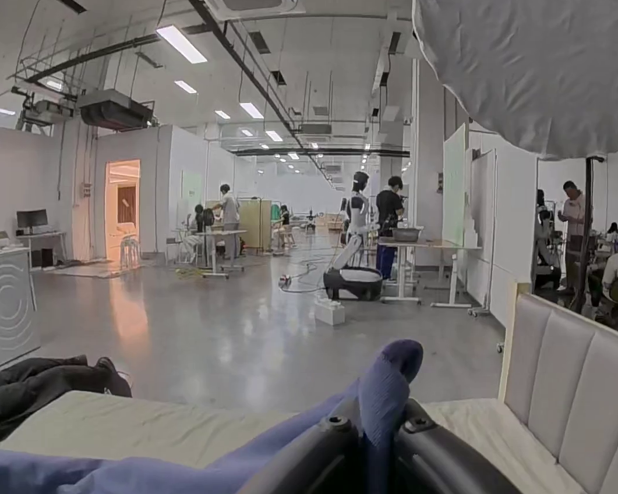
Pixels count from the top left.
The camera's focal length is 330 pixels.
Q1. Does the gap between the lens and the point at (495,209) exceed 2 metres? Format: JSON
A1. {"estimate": true}

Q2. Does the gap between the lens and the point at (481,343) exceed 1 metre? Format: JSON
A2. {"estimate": true}

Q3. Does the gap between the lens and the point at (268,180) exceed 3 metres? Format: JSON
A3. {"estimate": true}

